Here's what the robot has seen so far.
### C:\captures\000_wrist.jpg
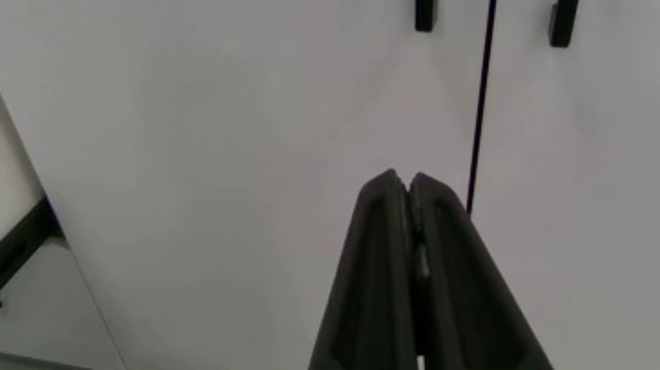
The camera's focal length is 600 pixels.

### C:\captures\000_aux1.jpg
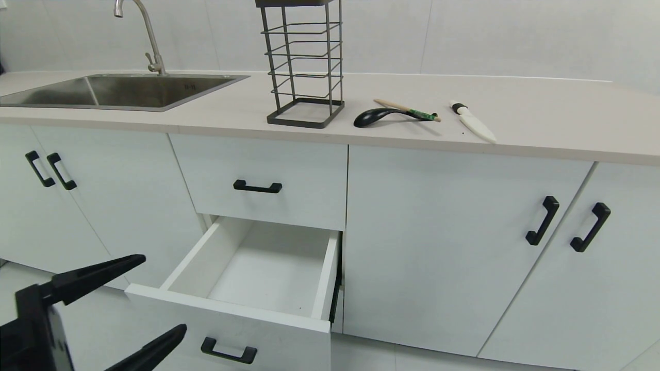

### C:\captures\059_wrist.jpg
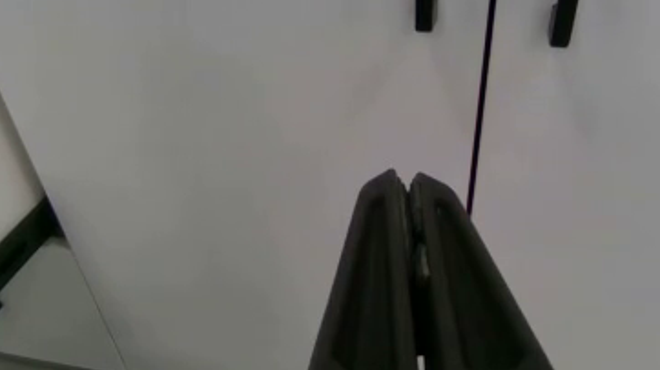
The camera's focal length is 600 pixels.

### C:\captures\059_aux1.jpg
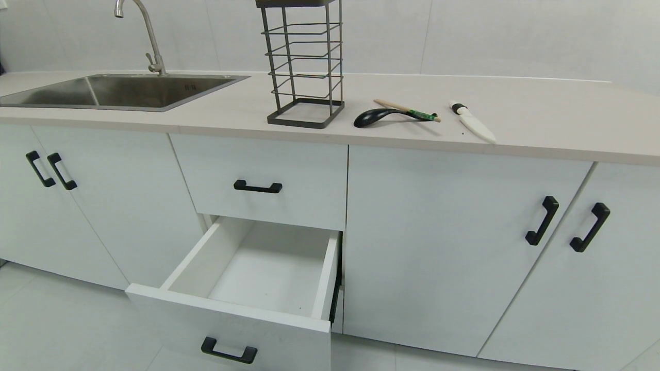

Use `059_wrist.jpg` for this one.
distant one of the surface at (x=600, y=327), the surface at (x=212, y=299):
The surface at (x=212, y=299)
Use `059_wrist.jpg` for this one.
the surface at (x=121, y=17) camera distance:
43.6 cm
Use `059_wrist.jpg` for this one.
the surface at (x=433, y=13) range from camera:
36.6 cm
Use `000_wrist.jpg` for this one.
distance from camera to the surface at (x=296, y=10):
40.4 cm
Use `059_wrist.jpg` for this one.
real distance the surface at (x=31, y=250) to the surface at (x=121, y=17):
26.7 cm
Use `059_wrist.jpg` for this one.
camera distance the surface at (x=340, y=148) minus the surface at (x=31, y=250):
-11.2 cm
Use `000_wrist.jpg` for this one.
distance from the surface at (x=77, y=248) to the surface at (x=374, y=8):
40.5 cm
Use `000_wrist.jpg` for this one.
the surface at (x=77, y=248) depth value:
61.3 cm
